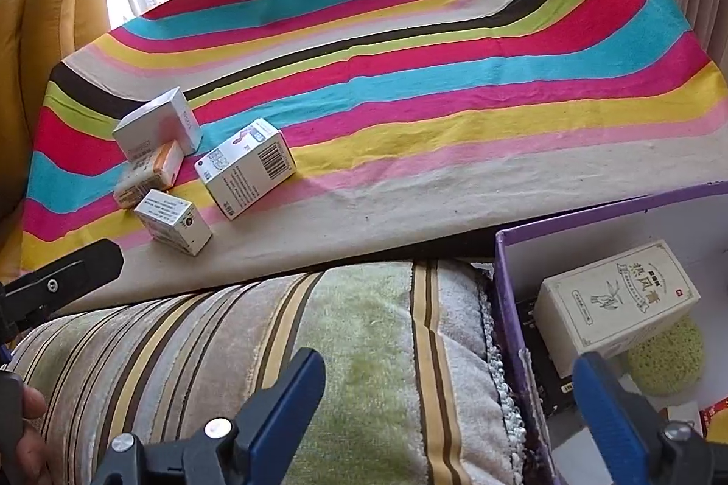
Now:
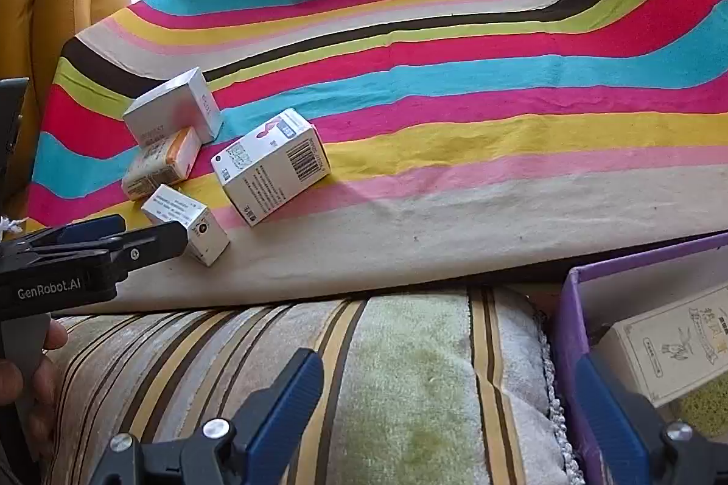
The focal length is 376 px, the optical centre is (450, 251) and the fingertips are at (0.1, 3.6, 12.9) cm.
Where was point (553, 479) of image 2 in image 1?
[483, 405]
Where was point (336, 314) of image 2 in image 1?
[298, 282]
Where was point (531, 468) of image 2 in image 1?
[460, 392]
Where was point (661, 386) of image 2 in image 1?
[592, 332]
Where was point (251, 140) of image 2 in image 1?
[228, 146]
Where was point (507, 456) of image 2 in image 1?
[437, 381]
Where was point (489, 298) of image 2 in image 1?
[432, 264]
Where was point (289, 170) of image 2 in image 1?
[261, 170]
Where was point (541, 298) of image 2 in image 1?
[484, 265]
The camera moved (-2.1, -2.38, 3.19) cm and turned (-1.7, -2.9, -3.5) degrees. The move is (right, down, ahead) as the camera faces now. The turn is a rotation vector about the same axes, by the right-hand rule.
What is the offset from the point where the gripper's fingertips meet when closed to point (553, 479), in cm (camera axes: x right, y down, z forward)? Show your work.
Match in image 1: (483, 405)
Lens distortion: too large to triangulate
Depth by eye ≈ 11.5 cm
Right of the camera ≈ 3.8 cm
Down from the camera ≈ 8.3 cm
From the fingertips = (right, down, depth) − fingertips = (3.8, 8.3, 11.5) − (0.1, 3.6, 12.9) = (3.7, 4.7, -1.4) cm
Would closing now pinch that exact spot? no
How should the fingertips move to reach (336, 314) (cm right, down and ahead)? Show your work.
Match in image 1: (298, 282)
Lens distortion: small
Corrected for the turn = (298, 282) rotated by (1.7, 2.9, 3.5) degrees = (319, 262)
Disparity in y = 262 − 314 = -52 px
Pixels from centre = 262 − 251 = 11 px
Depth = (focal length × move down − pixels from centre × move ahead) / disparity = (376 × (-2.38) − 11 × 3.19) / (-52) = (-894.88 − 35.09) / (-52) = -929.97 / (-52) = 17.9 cm
Right of the camera ≈ -5.7 cm
Down from the camera ≈ 3.2 cm
From the fingertips = (right, down, depth) − fingertips = (-5.7, 3.2, 17.9) − (0.1, 3.6, 12.9) = (-5.8, -0.4, 5.0) cm
Would closing now pinch that exact spot? no
